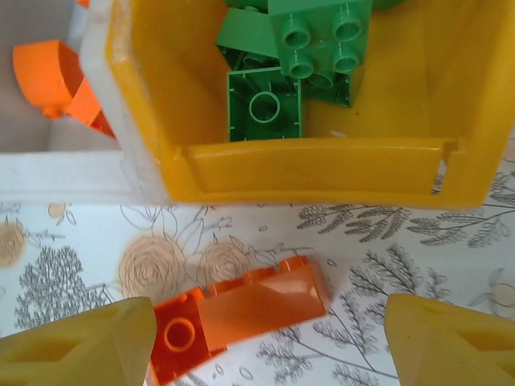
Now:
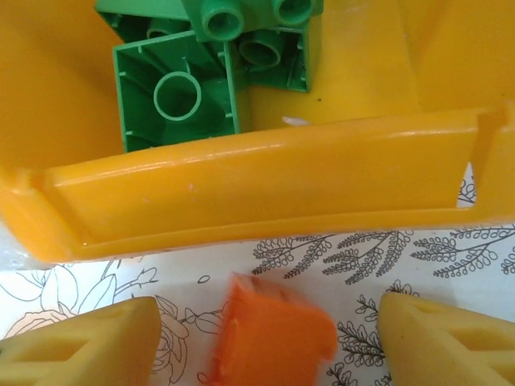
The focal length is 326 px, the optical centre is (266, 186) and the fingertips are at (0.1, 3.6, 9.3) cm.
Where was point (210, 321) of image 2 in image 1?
[265, 256]
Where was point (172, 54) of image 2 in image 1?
[263, 79]
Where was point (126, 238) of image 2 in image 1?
[227, 192]
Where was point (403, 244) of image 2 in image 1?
[402, 220]
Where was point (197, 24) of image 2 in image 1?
[285, 67]
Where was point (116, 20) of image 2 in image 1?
[225, 49]
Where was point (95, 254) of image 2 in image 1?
[206, 199]
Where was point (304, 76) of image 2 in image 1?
[348, 97]
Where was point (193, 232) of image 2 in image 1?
[268, 193]
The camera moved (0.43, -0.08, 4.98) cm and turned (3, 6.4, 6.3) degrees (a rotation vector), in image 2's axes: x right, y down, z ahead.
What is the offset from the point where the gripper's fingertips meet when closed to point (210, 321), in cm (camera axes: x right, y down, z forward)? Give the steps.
Match in image 1: (265, 256)
Lens distortion: small
Corrected for the turn = (265, 256) rotated by (-3, -6.4, -6.3) degrees = (237, 276)
Shift in y = 276 − 321 = -45 px
Pixels from centre = 276 − 186 = 90 px
Depth = (focal length × move down − pixels from centre × move ahead) ÷ shift = (326 × (-0.08) − 90 × 4.98) ÷ (-45) = (-26.08 − 448.2) ÷ (-45) = -474.28 ÷ (-45) = 10.5 cm
Right of the camera = (x − centre x) × depth ÷ focal length = (210 − 266) × 10.5 ÷ 326 = -1.8 cm
Down from the camera = (y − centre y) × depth ÷ focal length = (321 − 186) × 10.5 ÷ 326 = 4.3 cm
Offset = (right, down, depth) − fingertips = (-1.8, 4.3, 10.5) − (0.1, 3.6, 9.3) = (-1.9, 0.7, 1.2) cm
Between the fingers? maybe
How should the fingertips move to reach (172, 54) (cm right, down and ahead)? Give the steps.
Match in image 1: (263, 79)
Lens distortion: small
Corrected for the turn = (263, 79) rotated by (-3, -6.4, -6.3) degrees = (216, 100)
Shift in y = 100 − 54 = 46 px
Pixels from centre = 100 − 186 = -86 px
Depth = (focal length × move down − pixels from centre × move ahead) ÷ shift = (326 × (-0.08) − (-86) × 4.98) ÷ 46 = (-26.08 − (-428.28)) ÷ 46 = 402.2 ÷ 46 = 8.7 cm
Right of the camera = (x − centre x) × depth ÷ focal length = (172 − 266) × 8.7 ÷ 326 = -2.5 cm
Down from the camera = (y − centre y) × depth ÷ focal length = (54 − 186) × 8.7 ÷ 326 = -3.5 cm
Offset = (right, down, depth) − fingertips = (-2.5, -3.5, 8.7) − (0.1, 3.6, 9.3) = (-2.6, -7.1, -0.6) cm
Between the fingers? no
